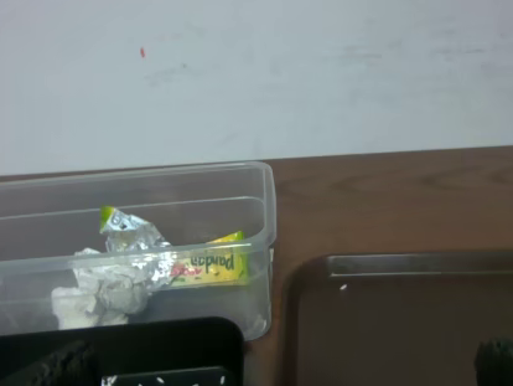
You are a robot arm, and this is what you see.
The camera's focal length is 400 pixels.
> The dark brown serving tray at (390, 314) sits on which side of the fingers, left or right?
Right
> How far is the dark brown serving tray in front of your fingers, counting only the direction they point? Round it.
19 cm
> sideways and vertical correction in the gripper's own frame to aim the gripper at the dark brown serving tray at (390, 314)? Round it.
Right by 9 cm, down by 14 cm
